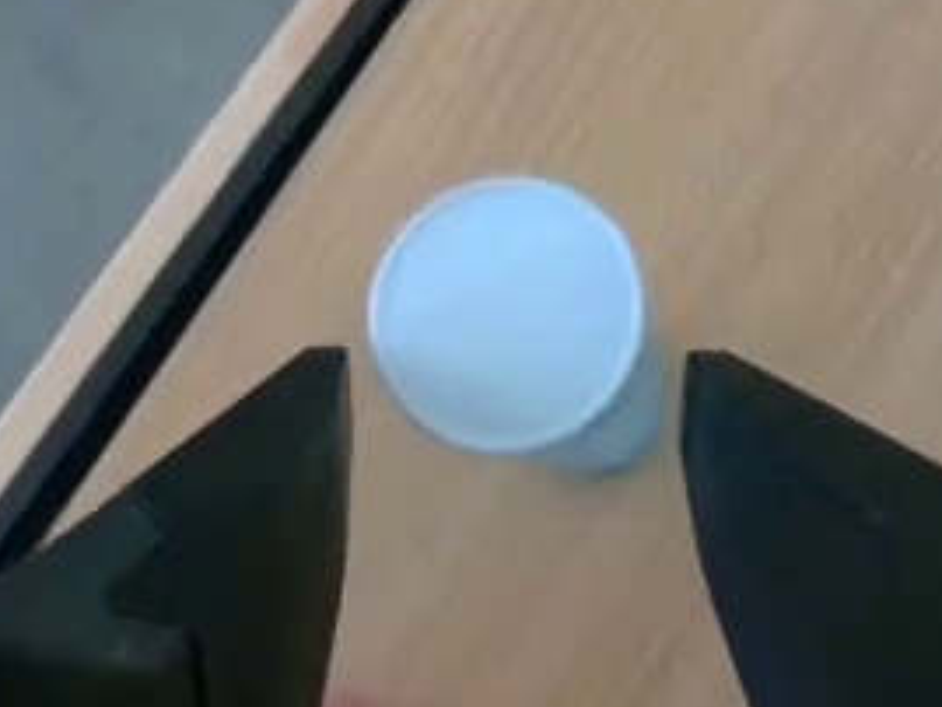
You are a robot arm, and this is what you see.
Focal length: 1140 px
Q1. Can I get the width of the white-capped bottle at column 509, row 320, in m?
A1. 0.026 meters

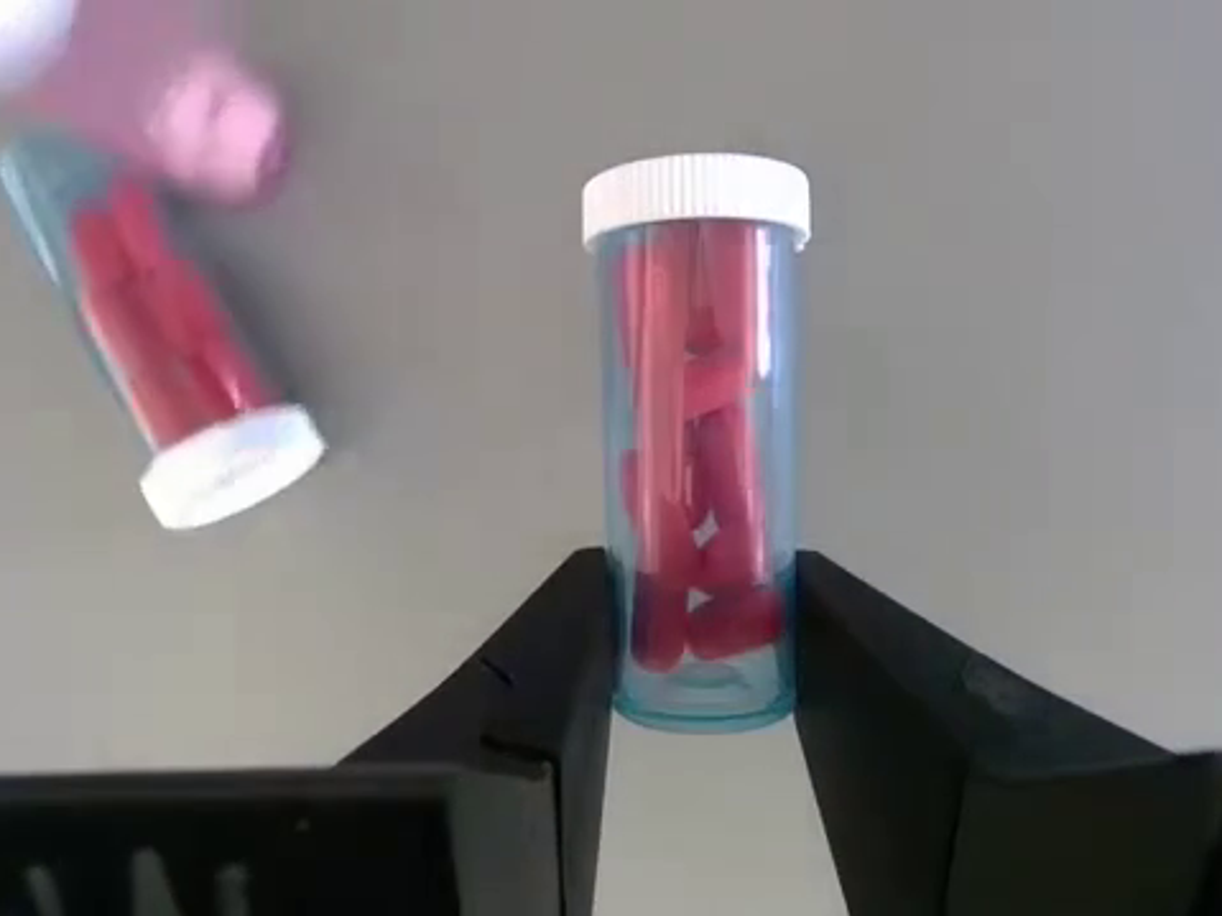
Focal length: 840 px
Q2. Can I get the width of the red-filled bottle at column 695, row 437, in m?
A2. 0.022 meters

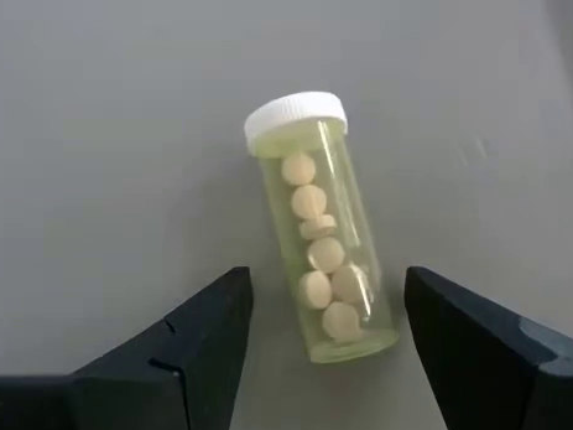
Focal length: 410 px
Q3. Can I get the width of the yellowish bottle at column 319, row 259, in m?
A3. 0.023 meters

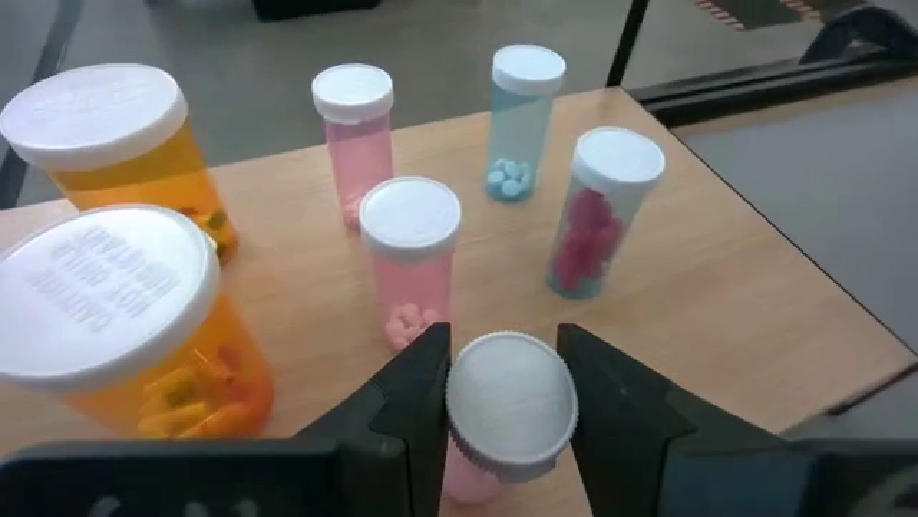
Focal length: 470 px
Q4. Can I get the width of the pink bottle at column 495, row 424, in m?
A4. 0.024 meters

